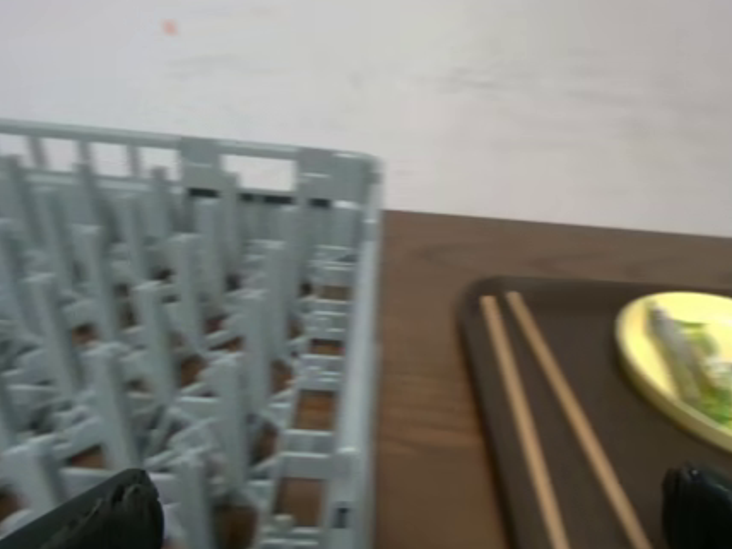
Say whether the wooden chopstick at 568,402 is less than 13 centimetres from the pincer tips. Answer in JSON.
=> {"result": false}
